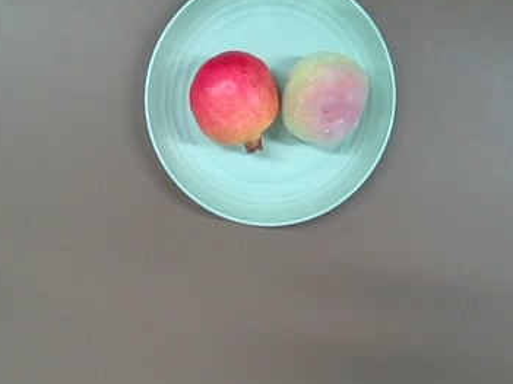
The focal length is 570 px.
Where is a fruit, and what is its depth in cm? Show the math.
Pixel: (234, 94)
Edges: (215, 141), (253, 56)
Apparent size = √((253 − 215)² + (141 − 56)²) = 93 px
True size ≈ 7.6 cm
Depth = focal length × true size / apparent size = 570 × 7.6 / 93 = 46.6 cm
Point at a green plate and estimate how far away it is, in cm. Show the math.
Pixel: (274, 13)
Edges: (145, 97), (395, 97)
Apparent size = 395 − 145 = 250 px
True size ≈ 22.6 cm
Depth = focal length × true size / apparent size = 570 × 22.6 / 250 = 51.5 cm
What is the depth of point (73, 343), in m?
0.57
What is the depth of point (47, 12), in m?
0.51
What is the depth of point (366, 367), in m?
0.58
